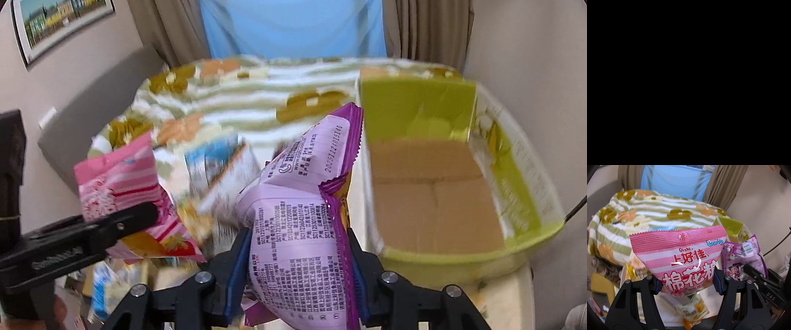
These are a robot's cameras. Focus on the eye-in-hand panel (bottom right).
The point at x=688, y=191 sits 1139 mm from the camera.
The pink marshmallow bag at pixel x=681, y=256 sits 78 mm from the camera.
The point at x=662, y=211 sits 745 mm from the camera.
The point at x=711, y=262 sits 87 mm from the camera.
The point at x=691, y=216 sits 799 mm from the camera.
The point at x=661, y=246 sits 75 mm from the camera.
